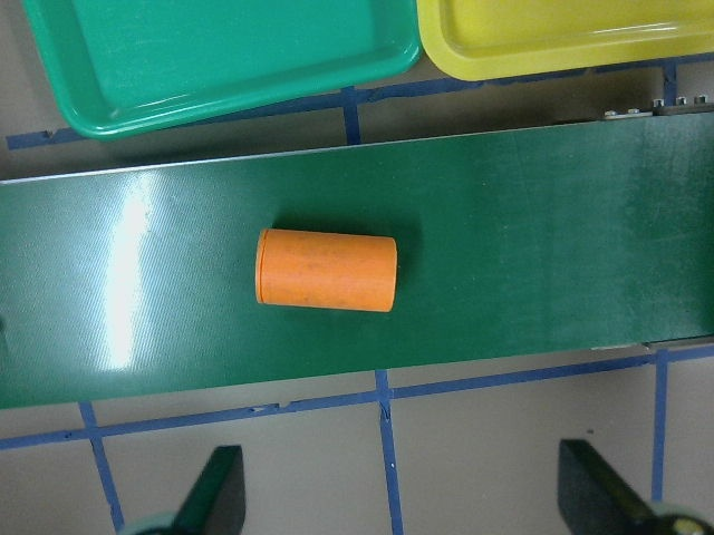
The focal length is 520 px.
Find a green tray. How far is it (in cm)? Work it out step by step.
Pixel: (135, 66)
Endpoints: (47, 69), (405, 69)
Span in pixels = 405 − 47 = 358 px
Physical span ≈ 23.6 cm
Distance = focal length × physical span ÷ span in pixels = 520 × 23.6 ÷ 358 = 34.3 cm
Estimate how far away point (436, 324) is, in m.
0.345
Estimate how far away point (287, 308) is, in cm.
34.0
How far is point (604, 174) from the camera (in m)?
0.325
